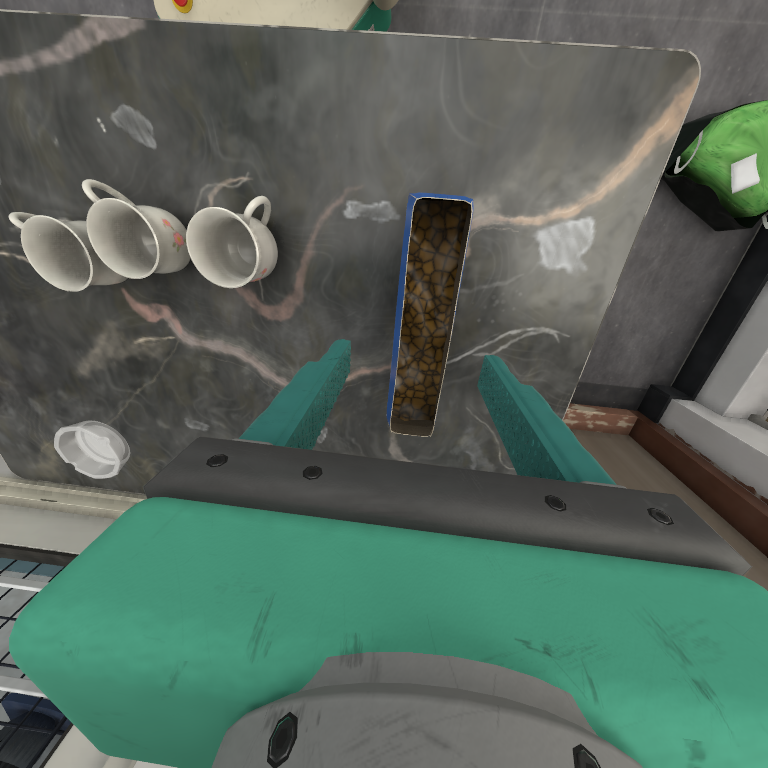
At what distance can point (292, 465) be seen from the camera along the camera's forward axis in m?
0.074

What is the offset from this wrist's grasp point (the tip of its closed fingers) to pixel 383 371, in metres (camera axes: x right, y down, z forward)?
(-0.022, -0.002, 0.180)

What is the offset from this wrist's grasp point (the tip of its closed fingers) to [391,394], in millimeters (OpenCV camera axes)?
(-14, 25, 80)

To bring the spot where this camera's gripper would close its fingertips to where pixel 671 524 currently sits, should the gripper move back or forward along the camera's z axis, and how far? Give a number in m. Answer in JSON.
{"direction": "back", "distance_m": 0.140}

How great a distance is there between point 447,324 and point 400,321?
0.065 metres

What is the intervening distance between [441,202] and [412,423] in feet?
0.696

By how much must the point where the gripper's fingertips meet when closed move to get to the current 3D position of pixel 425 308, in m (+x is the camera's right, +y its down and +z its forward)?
(0.019, -0.059, 0.080)

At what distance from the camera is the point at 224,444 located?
79mm

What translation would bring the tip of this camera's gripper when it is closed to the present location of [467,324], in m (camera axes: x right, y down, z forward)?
(0.078, -0.056, 0.145)

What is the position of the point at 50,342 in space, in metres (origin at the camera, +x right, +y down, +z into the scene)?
(-0.464, -0.058, 0.411)

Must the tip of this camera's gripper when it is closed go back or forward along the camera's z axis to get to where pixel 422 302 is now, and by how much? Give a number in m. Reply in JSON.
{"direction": "forward", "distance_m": 0.079}

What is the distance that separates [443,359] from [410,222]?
0.447ft

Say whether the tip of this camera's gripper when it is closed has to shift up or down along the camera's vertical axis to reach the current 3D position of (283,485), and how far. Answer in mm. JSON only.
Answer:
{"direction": "down", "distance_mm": 38}

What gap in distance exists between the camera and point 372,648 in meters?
0.042

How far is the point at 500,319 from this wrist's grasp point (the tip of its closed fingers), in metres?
0.191

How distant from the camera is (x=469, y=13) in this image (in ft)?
2.505

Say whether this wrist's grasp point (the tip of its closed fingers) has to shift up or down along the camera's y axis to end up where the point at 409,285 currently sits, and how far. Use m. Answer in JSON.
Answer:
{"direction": "up", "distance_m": 0.080}

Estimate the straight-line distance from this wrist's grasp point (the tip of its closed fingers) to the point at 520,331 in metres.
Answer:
0.206

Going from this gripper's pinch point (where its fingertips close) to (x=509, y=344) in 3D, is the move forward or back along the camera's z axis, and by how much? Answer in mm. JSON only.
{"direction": "forward", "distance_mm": 151}

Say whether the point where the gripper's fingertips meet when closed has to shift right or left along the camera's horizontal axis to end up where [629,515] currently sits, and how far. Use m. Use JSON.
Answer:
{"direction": "right", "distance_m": 0.035}
